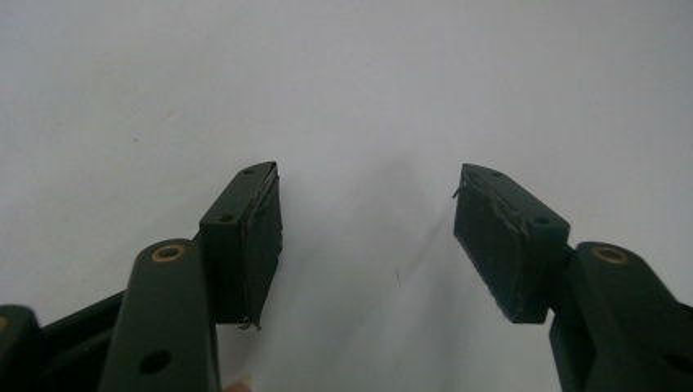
(1) how far past the surface at x=435, y=177 is the surface at x=569, y=85, depth-wise
A. 7 cm
B. 3 cm
C. 4 cm
D. 11 cm
Solution: B
(2) Which lies at a shorter distance from the camera: the surface at x=394, y=138 or the surface at x=381, y=342?
A. the surface at x=381, y=342
B. the surface at x=394, y=138
Solution: A
(3) Where along the depth axis is the surface at x=245, y=198, counting from the camera?
A. 5 cm
B. 12 cm
C. 8 cm
D. 4 cm
Solution: C
(4) How far does the camera sit from the surface at x=486, y=237?
A. 8 cm
B. 17 cm
C. 12 cm
Solution: A
(5) depth from camera for the surface at x=322, y=371
A. 7 cm
B. 10 cm
C. 4 cm
D. 16 cm
Solution: B
